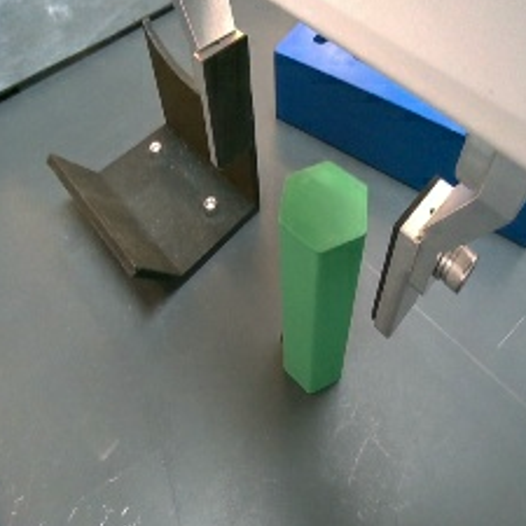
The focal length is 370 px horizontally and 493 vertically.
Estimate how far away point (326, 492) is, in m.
0.20
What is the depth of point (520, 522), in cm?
18.9
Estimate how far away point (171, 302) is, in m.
0.25
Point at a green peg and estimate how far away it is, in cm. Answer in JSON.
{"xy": [319, 277], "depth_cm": 15.2}
